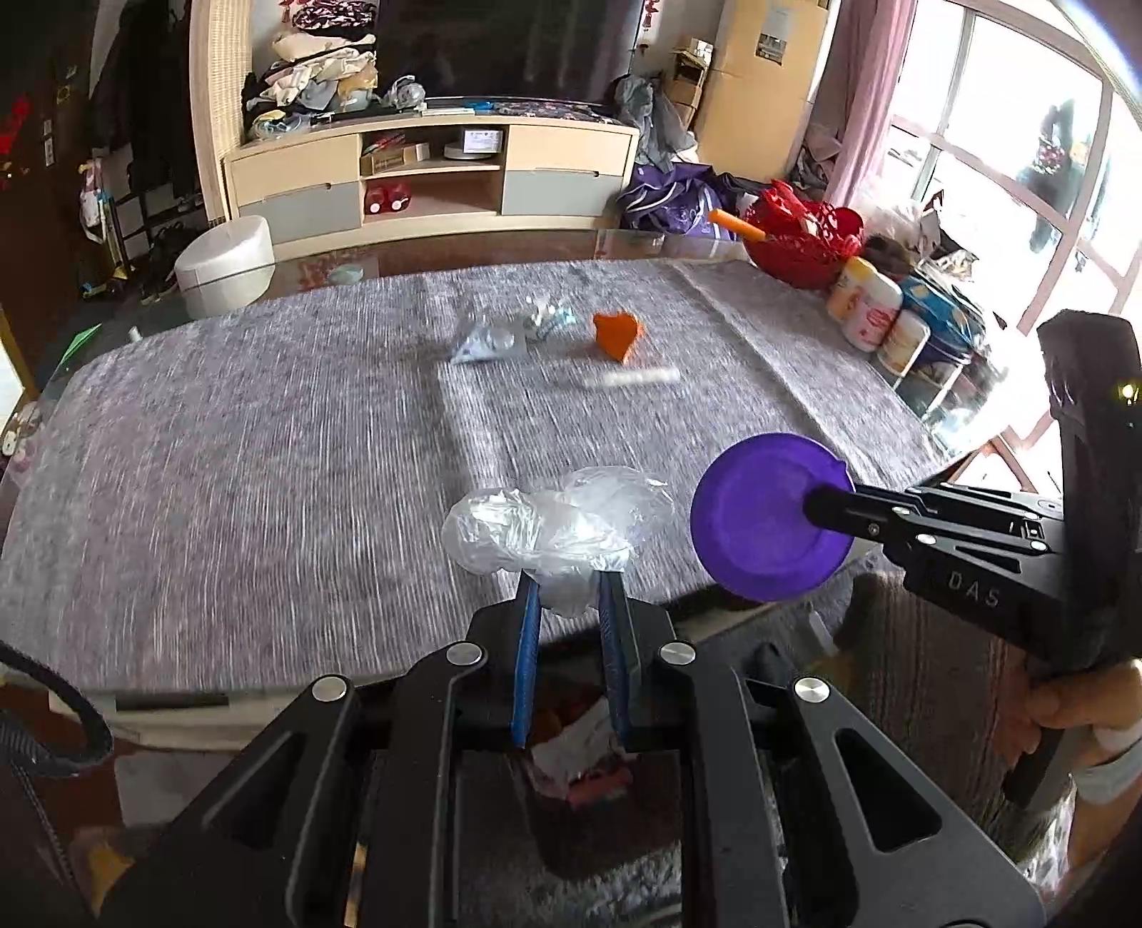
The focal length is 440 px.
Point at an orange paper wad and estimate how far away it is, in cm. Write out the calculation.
Location: (618, 336)
Endpoints: (592, 319), (634, 344)
Apparent span = √((634 − 592)² + (344 − 319)²) = 49 px
Actual span ≈ 4.1 cm
Depth = focal length × actual span / apparent span = 440 × 4.1 / 49 = 36.8 cm
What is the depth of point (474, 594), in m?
0.221
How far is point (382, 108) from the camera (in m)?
1.118
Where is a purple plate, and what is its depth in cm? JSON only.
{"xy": [761, 518], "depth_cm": 18.0}
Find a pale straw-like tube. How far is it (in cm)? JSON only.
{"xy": [632, 377], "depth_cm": 36.0}
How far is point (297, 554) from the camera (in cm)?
21.5
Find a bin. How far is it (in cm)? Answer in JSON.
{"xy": [582, 768], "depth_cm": 43.2}
